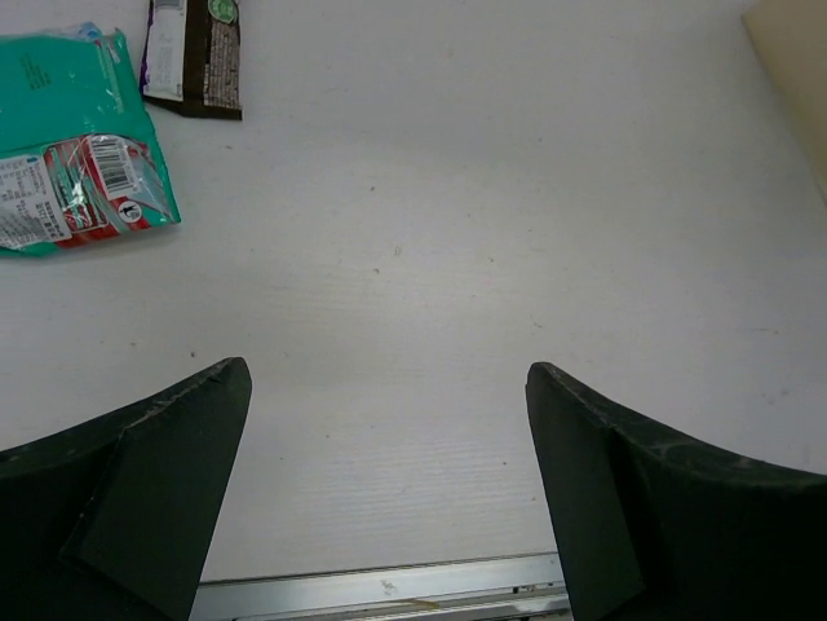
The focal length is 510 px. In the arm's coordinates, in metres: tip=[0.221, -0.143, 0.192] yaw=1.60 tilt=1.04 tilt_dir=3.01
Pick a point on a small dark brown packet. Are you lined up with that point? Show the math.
Small dark brown packet: pixel (190, 65)
Where the gripper would land if it went straight down: (321, 378)
Gap right in the image: about -0.087 m
Gap up in the image: about 0.186 m
Image right, in the arm's axes = (cos(yaw), sin(yaw)) = (cos(1.60), sin(1.60)) = (-0.029, 1.000)
Image up, in the arm's axes = (-sin(yaw), cos(yaw)) = (-1.000, -0.029)
Move = gap right * image right + gap up * image up = -0.087 * (-0.029, 1.000) + 0.186 * (-1.000, -0.029) = (-0.183, -0.092) m
Target = tip + move = (0.221, -0.143) + (-0.183, -0.092) = (0.038, -0.235) m
Length of the move = sqrt((-0.183)^2 + (-0.092)^2) = 0.205 m
Lined up (within 0.02 m)? 0.205 >= 0.02, so no
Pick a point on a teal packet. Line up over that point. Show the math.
Teal packet: pixel (84, 177)
Where the gripper would land if it went straight down: (321, 378)
Gap right in the image: about -0.137 m
Gap up in the image: about 0.108 m
Image right, in the arm's axes = (cos(yaw), sin(yaw)) = (cos(1.60), sin(1.60)) = (-0.029, 1.000)
Image up, in the arm's axes = (-sin(yaw), cos(yaw)) = (-1.000, -0.029)
Move = gap right * image right + gap up * image up = -0.137 * (-0.029, 1.000) + 0.108 * (-1.000, -0.029) = (-0.104, -0.140) m
Target = tip + move = (0.221, -0.143) + (-0.104, -0.140) = (0.117, -0.283) m
Length of the move = sqrt((-0.104)^2 + (-0.140)^2) = 0.174 m
Lined up before the move (within 0.02 m)? 0.174 >= 0.02, so no
